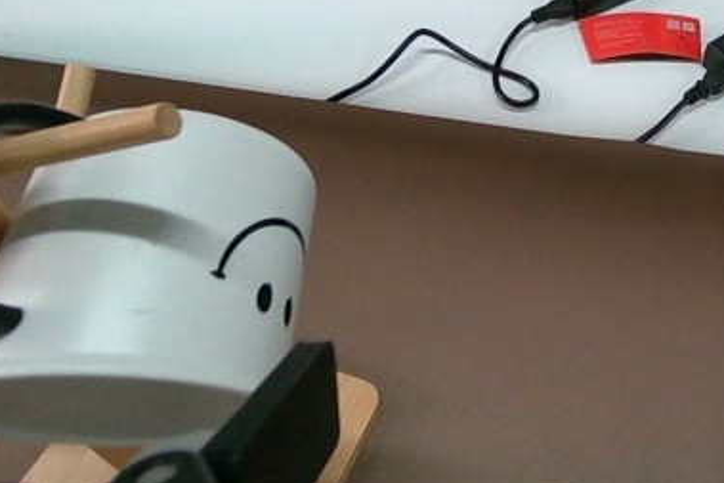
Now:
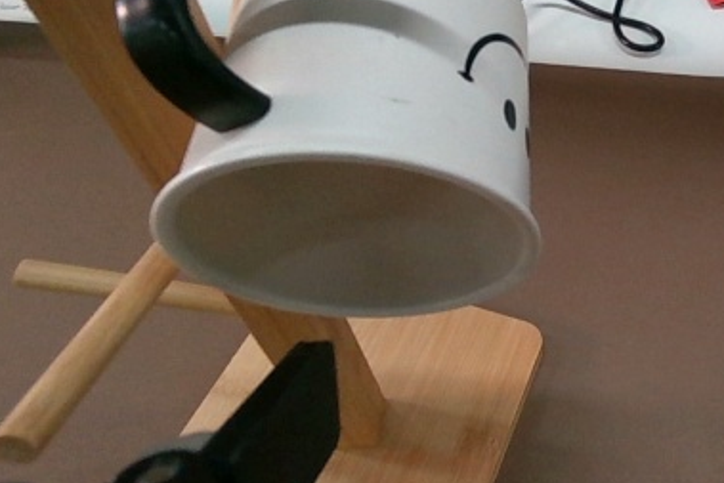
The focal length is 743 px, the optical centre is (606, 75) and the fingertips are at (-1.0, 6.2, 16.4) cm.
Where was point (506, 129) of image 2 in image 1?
[256, 315]
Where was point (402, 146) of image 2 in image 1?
[137, 357]
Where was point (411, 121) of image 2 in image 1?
[151, 331]
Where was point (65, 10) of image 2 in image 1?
out of view
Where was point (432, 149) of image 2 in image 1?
[167, 357]
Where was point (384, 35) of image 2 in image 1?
[142, 244]
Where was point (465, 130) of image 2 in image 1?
[205, 331]
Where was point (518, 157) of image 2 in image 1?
[267, 335]
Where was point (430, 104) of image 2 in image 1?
[173, 311]
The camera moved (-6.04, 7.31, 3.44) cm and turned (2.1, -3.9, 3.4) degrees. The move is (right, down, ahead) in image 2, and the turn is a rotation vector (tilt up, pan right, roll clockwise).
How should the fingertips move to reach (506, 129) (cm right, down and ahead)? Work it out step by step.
In image 1: (256, 315)
Lens distortion: small
Without the rotation = (256, 315) rotated by (-2.1, 3.9, -3.4) degrees = (327, 357)
Disparity in y = 357 - 129 = 228 px
Pixels from centre = 357 - 75 = 282 px
Depth = (focal length · move down - pixels from centre · move ahead) / disparity = (743 · 7.31 - 282 · 3.44) / 228 = (5431.33 - 970.08) / 228 = 4461.25 / 228 = 19.6 cm
Right of the camera = (x - centre x) · depth / focal length = (506 - 606) · 19.6 / 743 = -2.6 cm
Down from the camera = (y - centre y) · depth / focal length = (129 - 75) · 19.6 / 743 = 1.4 cm
Offset = (right, down, depth) - fingertips = (-2.6, 1.4, 19.6) - (-1.0, 6.2, 16.4) = (-1.6, -4.8, 3.2) cm
Would the fingertips close on that exact spot? no
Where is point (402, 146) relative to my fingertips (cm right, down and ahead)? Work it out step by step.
In image 1: (137, 357)
Lens distortion: small
Without the rotation = (137, 357) rotated by (-2.1, 3.9, -3.4) degrees = (216, 402)
Disparity in y = 402 - 146 = 256 px
Pixels from centre = 402 - 75 = 327 px
Depth = (focal length · move down - pixels from centre · move ahead) / disparity = (743 · 7.31 - 327 · 3.44) / 256 = (5431.33 - 1124.88) / 256 = 4306.45 / 256 = 16.8 cm
Right of the camera = (x - centre x) · depth / focal length = (402 - 606) · 16.8 / 743 = -4.6 cm
Down from the camera = (y - centre y) · depth / focal length = (146 - 75) · 16.8 / 743 = 1.6 cm
Offset = (right, down, depth) - fingertips = (-4.6, 1.6, 16.8) - (-1.0, 6.2, 16.4) = (-3.6, -4.6, 0.4) cm
Would the fingertips close on that exact spot? no
